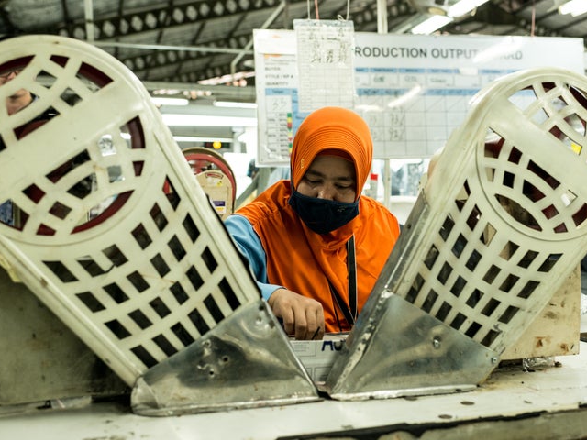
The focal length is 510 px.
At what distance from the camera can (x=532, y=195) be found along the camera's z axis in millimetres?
880

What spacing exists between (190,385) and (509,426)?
0.47 meters

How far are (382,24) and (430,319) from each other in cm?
256

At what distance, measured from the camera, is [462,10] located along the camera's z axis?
3151 mm

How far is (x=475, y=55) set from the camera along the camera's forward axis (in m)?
3.00

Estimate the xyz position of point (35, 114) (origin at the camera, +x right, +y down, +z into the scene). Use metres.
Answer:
(-0.32, -0.13, 0.65)

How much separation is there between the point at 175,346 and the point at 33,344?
220 millimetres

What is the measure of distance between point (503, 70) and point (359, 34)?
92 centimetres

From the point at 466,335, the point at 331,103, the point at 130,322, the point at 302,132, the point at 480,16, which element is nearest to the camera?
the point at 130,322

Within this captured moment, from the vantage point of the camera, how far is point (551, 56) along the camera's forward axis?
3.10 metres

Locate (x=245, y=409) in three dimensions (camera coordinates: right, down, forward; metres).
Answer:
(-0.07, 0.28, 0.77)

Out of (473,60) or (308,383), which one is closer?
(308,383)

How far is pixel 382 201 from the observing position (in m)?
5.07

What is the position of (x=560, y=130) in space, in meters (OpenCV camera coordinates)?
(0.42, -0.14, 0.82)

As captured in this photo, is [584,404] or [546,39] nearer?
[584,404]

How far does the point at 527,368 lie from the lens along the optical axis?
3.31 feet

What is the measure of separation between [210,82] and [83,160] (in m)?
9.01

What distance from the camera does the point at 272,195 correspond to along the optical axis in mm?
1542

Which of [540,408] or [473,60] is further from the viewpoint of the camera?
[473,60]

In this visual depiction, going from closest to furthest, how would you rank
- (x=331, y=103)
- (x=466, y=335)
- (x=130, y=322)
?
(x=130, y=322) → (x=466, y=335) → (x=331, y=103)

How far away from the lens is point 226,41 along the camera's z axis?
7346 millimetres

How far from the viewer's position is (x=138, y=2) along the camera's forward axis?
542 centimetres

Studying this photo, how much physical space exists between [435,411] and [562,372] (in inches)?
14.6
